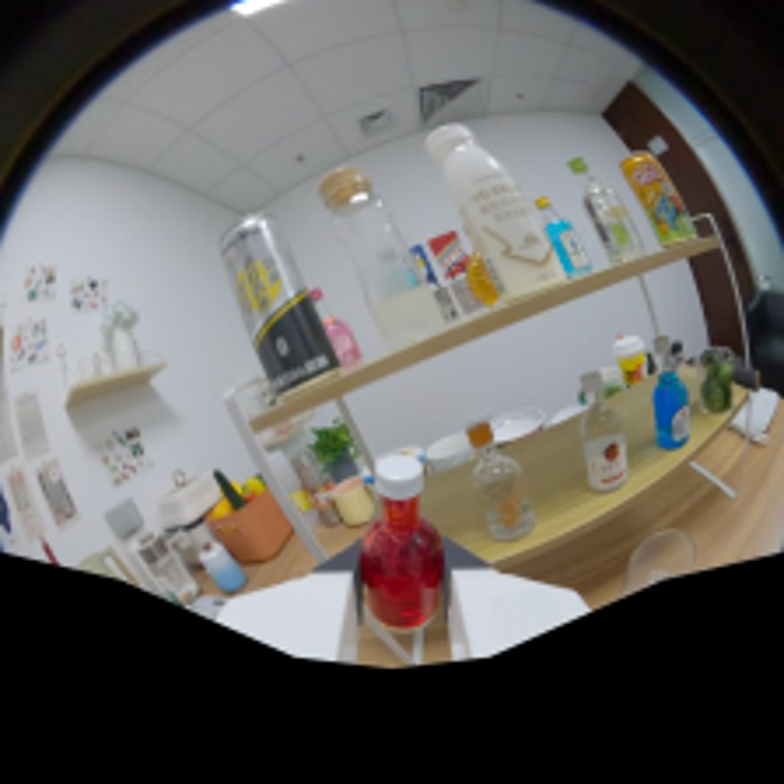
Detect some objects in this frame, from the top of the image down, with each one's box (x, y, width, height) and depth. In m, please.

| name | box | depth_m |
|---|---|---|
| white bottle | [427, 126, 140, 175] | 0.165 |
| clear glass bottle | [567, 158, 77, 108] | 0.153 |
| clear glass bottle | [318, 168, 130, 182] | 0.189 |
| blue bottle | [536, 196, 56, 84] | 0.247 |
| black and silver can | [220, 214, 120, 182] | 0.194 |
| pink bottle | [312, 287, 52, 84] | 0.312 |
| clear glass bottle | [581, 371, 49, 123] | 0.187 |
| clear glass bottle | [466, 420, 70, 122] | 0.199 |
| green potted plant | [312, 420, 45, 63] | 1.437 |
| orange basket | [206, 490, 88, 74] | 0.602 |
| blue bottle | [200, 542, 48, 53] | 0.504 |

